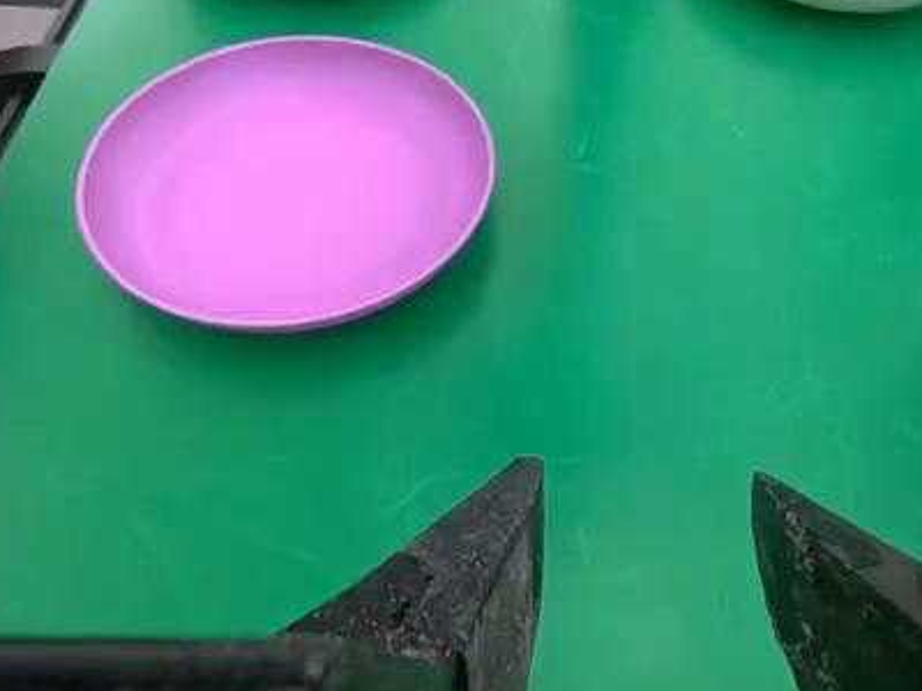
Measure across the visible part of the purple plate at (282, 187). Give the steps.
Real size ~ 18.7 cm
Edge pixels: (79, 184), (492, 184)
Size in pixels = 492 - 79 = 413 px
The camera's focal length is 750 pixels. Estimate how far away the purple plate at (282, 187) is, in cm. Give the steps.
Distance from the camera = focal length * real size / size in pixels = 750 * 18.7 / 413 = 34.0 cm
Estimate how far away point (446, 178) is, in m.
0.376
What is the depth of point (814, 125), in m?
0.429
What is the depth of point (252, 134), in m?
0.387
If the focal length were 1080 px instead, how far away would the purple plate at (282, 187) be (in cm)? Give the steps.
Distance from the camera = focal length * real size / size in pixels = 1080 * 18.7 / 413 = 48.9 cm
